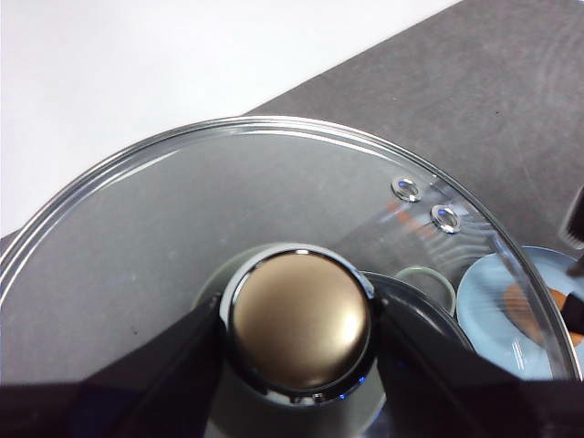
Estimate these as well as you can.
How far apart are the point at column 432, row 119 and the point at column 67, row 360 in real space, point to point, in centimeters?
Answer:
About 68.5 centimeters.
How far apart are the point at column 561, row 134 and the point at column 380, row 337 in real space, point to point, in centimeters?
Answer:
About 74.2 centimeters.
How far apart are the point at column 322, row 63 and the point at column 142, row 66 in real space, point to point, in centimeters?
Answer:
About 35.9 centimeters.
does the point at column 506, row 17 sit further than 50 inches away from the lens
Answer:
No.
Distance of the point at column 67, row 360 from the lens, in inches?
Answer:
About 21.6 inches.
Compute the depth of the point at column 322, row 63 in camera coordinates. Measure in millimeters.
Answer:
About 833 millimeters.
